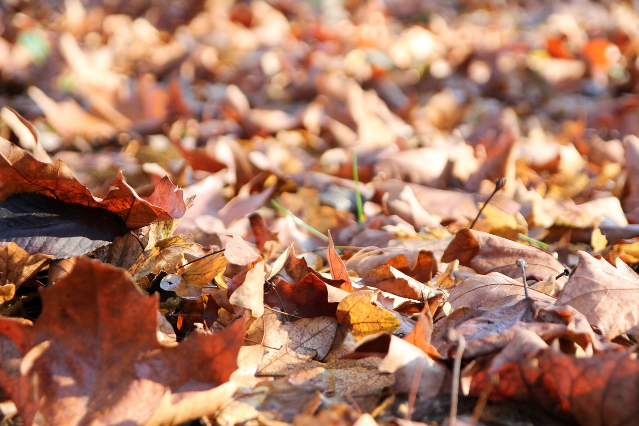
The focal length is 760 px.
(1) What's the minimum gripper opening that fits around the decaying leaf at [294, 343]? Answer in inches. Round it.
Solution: I'd say 2 inches.
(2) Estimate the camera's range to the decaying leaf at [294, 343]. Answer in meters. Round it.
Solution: Depth: 0.44 meters.
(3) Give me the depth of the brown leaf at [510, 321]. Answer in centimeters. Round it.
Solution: Somewhere near 41 centimeters.
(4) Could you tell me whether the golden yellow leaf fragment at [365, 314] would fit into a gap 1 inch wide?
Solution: no
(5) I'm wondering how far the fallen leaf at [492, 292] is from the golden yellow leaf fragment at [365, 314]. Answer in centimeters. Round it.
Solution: I get 8 centimeters.
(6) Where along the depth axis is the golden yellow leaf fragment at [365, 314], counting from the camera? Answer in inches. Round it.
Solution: Maybe 17 inches.
